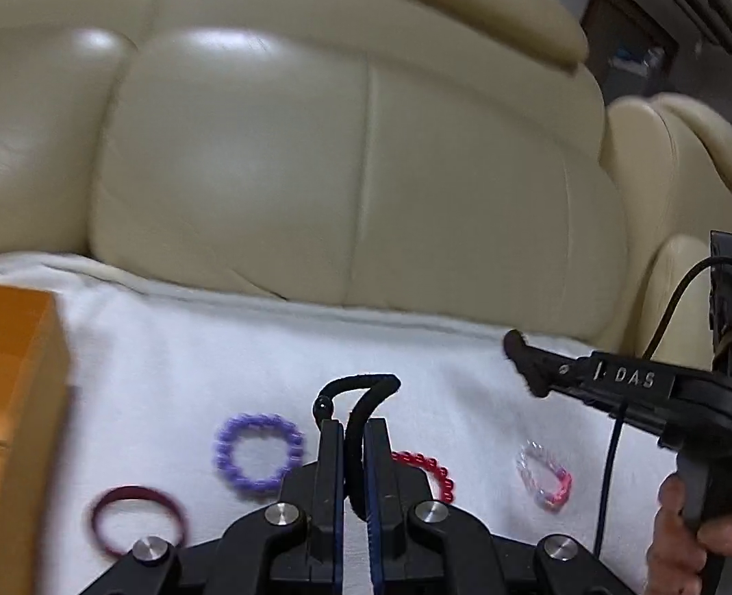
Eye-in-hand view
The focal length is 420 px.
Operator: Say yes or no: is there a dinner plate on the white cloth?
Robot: No
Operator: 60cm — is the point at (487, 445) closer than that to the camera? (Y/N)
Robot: Y
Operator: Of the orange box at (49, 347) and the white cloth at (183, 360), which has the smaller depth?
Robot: the orange box
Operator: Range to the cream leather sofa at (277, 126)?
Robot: approx. 34.5cm
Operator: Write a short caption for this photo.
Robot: Gripper among bracelets on a sofa
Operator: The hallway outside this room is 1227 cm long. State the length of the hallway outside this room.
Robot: 1227 cm
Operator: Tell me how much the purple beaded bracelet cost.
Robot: Can't tell from the photo
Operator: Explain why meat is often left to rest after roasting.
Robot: Resting helps the meat hold on to its juices when it is cut.
